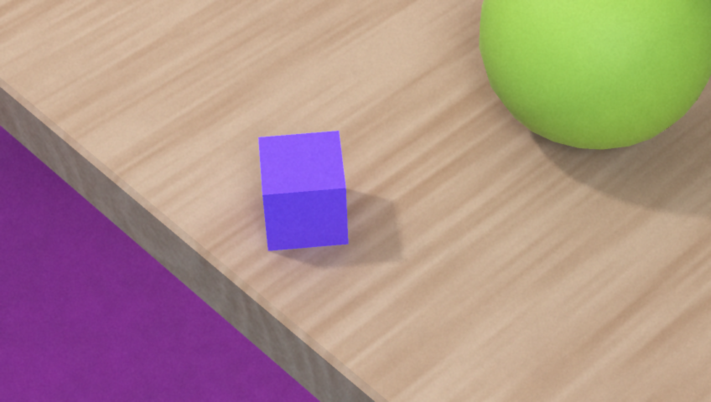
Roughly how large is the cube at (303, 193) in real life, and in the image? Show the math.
Actual span: about 3.7 cm
Endpoints: (299, 134), (308, 247)
Apparent span = sqrt((308 - 299)^2 + (247 - 134)^2) = 113 px
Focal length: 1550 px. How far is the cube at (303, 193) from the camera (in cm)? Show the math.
Depth = focal length * actual span / apparent span = 1550 * 3.7 / 113 = 50.8 cm
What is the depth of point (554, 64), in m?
0.49
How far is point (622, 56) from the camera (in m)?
0.49
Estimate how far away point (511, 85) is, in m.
0.51
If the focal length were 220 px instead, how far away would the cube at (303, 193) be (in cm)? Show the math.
Depth = focal length * actual span / apparent span = 220 * 3.7 / 113 = 7.2 cm
